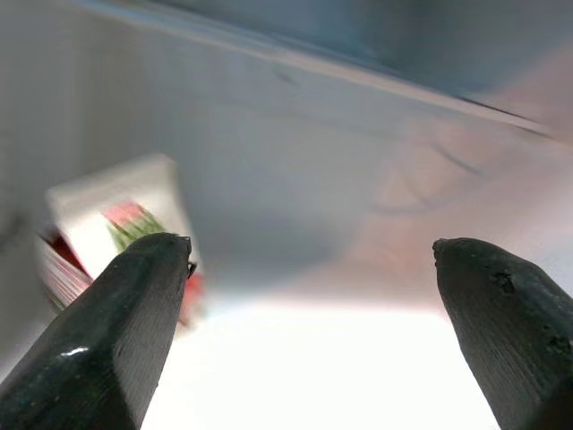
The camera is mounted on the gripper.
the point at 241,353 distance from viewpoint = 9.5 in
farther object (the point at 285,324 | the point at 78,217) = the point at 285,324
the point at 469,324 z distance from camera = 3.3 in
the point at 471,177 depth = 12.0 in
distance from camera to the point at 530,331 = 2.5 in
